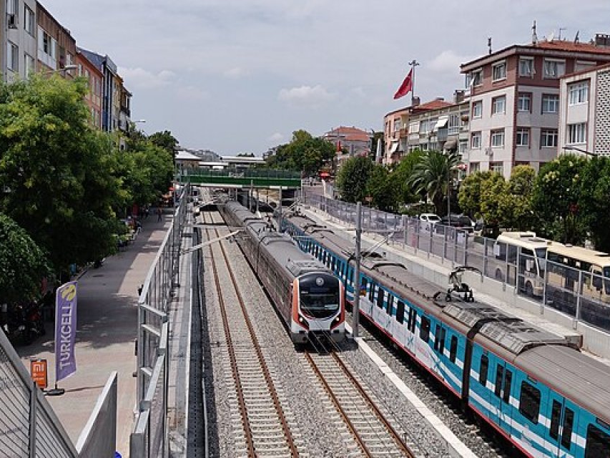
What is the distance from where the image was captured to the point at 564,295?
22243 mm

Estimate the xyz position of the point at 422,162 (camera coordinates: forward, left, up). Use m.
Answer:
(55.15, -8.44, 4.73)

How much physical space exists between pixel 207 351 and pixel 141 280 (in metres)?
13.9

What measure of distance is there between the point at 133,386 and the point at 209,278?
2073cm

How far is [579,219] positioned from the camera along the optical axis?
32672 mm

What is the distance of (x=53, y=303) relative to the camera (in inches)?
1094

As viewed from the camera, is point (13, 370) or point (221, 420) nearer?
point (13, 370)

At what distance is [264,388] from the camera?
20242 millimetres

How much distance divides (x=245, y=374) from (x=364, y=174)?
5343 cm

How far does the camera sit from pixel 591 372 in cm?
1359

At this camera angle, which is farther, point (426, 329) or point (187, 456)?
point (426, 329)

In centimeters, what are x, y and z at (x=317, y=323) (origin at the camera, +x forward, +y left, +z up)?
(2394, -40, -293)

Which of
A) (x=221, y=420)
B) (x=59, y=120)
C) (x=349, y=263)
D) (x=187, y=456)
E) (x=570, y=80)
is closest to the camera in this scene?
(x=187, y=456)

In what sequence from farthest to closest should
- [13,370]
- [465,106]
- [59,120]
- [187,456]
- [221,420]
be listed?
[465,106], [59,120], [221,420], [187,456], [13,370]

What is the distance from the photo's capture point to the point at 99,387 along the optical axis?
64.1 feet

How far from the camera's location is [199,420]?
17.7m

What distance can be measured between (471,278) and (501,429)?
48.1 ft

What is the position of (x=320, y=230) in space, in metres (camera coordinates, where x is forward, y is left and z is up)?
(41.28, -0.81, -0.06)

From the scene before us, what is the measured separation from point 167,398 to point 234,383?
795 cm

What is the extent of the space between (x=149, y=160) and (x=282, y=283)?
1819 inches

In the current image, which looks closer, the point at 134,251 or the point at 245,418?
the point at 245,418

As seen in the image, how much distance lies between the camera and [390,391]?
65.8 feet

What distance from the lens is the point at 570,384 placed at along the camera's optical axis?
1318 centimetres
